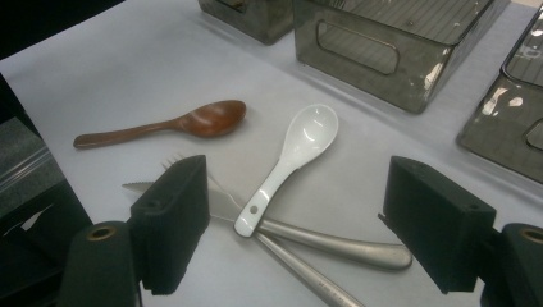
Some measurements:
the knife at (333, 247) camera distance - 0.196 m
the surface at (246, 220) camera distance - 0.204 m
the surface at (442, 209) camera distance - 0.074 m
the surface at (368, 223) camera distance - 0.211 m
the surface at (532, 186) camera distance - 0.210 m
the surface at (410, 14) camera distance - 0.343 m
